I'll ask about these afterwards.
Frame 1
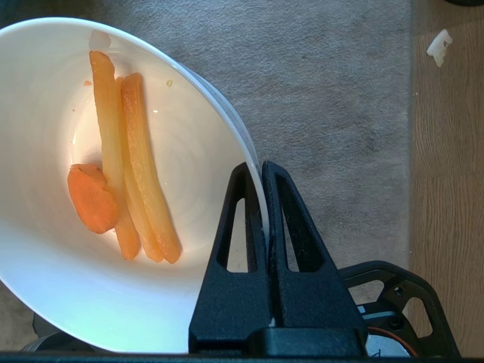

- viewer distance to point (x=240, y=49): 0.69 m
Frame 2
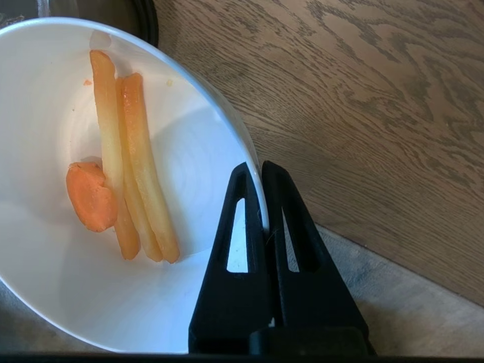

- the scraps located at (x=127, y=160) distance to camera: 0.13 m
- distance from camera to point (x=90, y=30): 0.09 m
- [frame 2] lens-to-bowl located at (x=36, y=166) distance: 0.14 m
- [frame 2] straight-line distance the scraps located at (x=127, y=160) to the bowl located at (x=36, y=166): 0.04 m
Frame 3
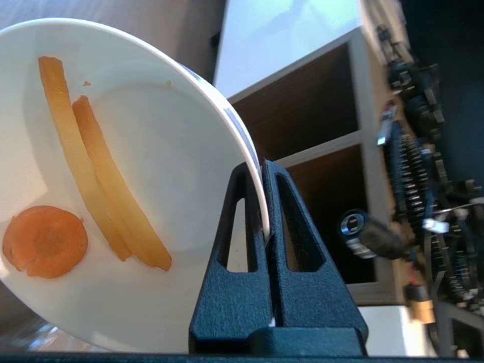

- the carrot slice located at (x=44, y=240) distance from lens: 0.14 m
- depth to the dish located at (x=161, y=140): 0.14 m
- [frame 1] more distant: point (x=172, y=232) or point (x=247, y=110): point (x=247, y=110)
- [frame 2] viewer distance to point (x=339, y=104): 0.53 m
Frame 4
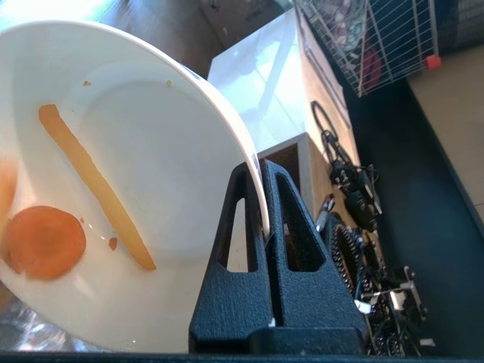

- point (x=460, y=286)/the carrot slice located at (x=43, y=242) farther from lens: point (x=460, y=286)
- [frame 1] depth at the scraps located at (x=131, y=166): 0.13 m
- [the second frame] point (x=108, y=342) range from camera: 0.13 m
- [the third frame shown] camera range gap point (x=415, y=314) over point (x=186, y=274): 0.14 m
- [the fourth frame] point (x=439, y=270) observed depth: 0.75 m
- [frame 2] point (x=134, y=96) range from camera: 0.12 m
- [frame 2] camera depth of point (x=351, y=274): 0.72 m
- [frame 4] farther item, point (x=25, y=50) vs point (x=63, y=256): point (x=63, y=256)
